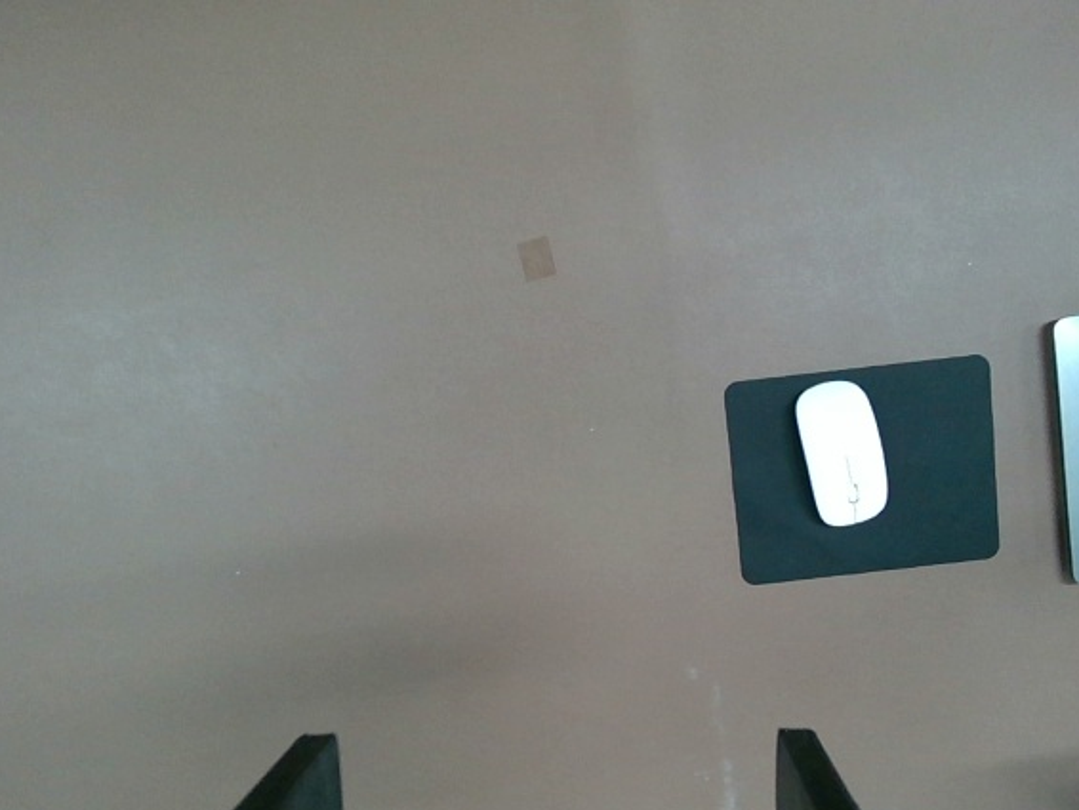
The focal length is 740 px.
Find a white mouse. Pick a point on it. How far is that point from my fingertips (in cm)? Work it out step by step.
Where the fingertips would meet: pixel (562, 745), depth: about 16.4 cm
White mouse: pixel (837, 427), depth: about 56.1 cm
Forward = object depth - fingertip depth = 56.1 - 16.4 = 39.7 cm
Right of the fingertips: about 18.5 cm
Down from the fingertips: about -9.1 cm
Straight-line distance = sqrt(forward^2 + right^2 + down^2) = sqrt(39.7^2 + 18.5^2 + (-9.1)^2) = 44.7 cm
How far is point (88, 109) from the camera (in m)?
0.548
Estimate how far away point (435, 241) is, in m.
0.559
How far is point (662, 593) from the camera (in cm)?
59.3
